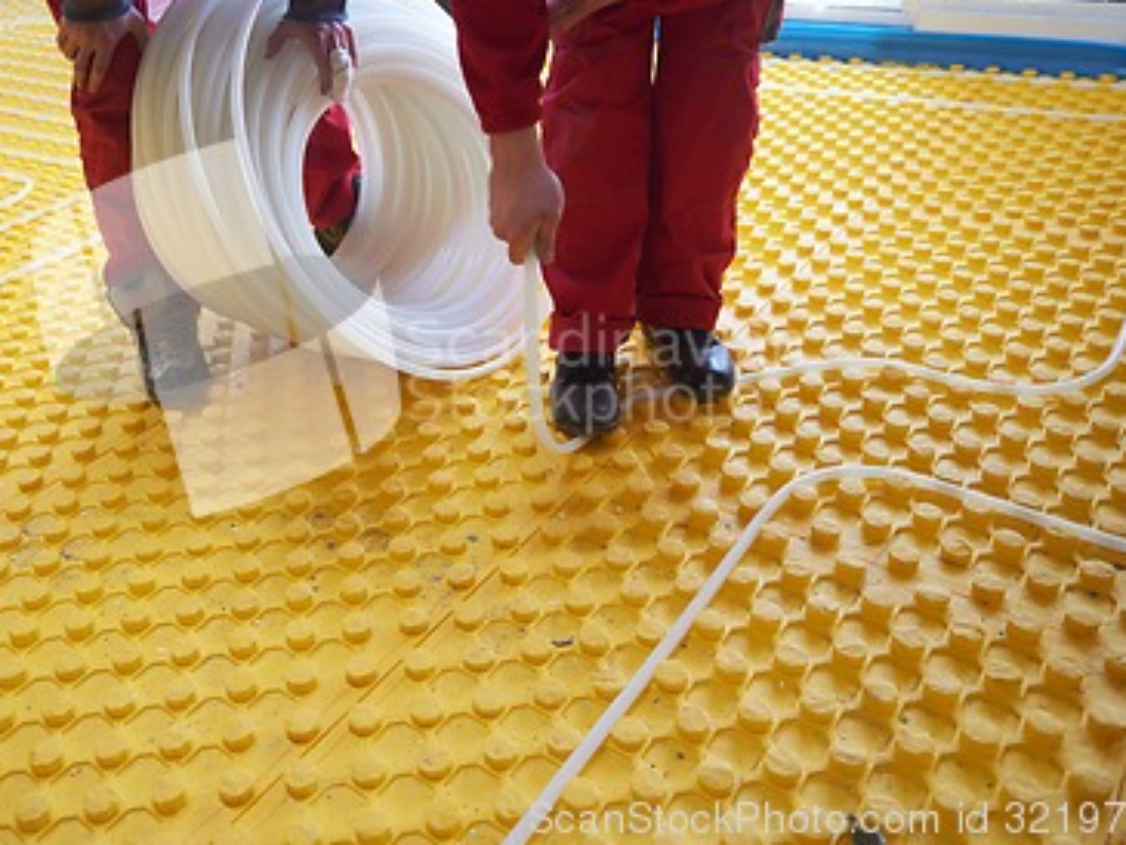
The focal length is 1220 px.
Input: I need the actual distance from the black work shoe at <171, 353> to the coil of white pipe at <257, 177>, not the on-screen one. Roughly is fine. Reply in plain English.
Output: The distance separating the black work shoe at <171, 353> and the coil of white pipe at <257, 177> is roughly 0.4 meters.
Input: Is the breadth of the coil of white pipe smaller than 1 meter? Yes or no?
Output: Yes
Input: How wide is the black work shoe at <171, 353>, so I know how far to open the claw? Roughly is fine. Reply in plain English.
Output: Measured across, the black work shoe at <171, 353> comes to 0.1 meters.
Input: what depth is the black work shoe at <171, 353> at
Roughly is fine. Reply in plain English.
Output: The camera sees the black work shoe at <171, 353> at a depth of 2.2 meters.
